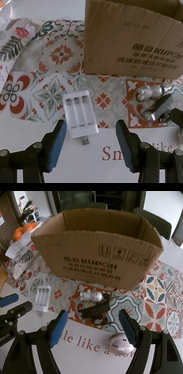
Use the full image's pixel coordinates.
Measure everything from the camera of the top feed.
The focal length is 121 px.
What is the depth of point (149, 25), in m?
0.118
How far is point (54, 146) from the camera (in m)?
0.078
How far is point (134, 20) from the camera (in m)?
0.116
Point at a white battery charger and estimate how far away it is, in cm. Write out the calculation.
Location: (80, 113)
Opposite edges: (74, 92), (84, 136)
Apparent size = √((84 - 74)² + (136 - 92)²) = 45 px
Actual size ≈ 7.5 cm
Depth = focal length × actual size / apparent size = 121 × 7.5 / 45 = 20.2 cm
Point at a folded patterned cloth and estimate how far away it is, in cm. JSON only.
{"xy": [4, 51], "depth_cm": 18.8}
